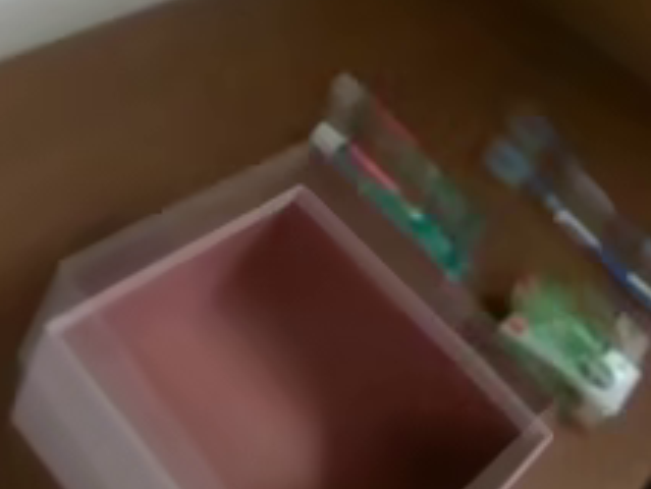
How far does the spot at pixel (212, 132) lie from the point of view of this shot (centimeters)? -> 70.0 centimeters
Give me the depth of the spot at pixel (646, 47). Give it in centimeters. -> 100.6 centimeters
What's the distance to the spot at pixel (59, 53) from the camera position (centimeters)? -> 68.4 centimeters
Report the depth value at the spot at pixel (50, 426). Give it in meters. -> 0.485 meters
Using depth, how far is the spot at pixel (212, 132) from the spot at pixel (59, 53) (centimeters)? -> 12.3 centimeters
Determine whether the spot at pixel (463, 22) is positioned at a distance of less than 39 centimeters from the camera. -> no
